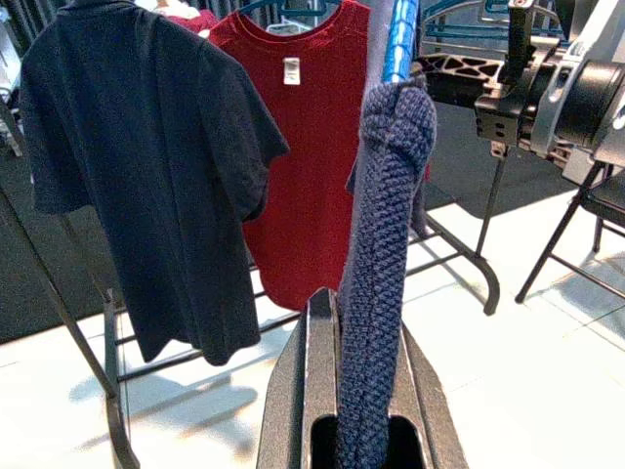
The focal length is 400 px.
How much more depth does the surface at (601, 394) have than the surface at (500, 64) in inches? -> 28 inches
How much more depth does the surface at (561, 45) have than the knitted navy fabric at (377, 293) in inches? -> 6 inches
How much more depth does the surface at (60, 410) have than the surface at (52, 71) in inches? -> 15 inches
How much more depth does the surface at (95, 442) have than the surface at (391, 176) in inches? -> 31 inches
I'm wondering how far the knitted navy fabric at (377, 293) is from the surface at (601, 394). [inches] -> 46 inches
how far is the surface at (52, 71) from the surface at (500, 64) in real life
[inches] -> 23 inches
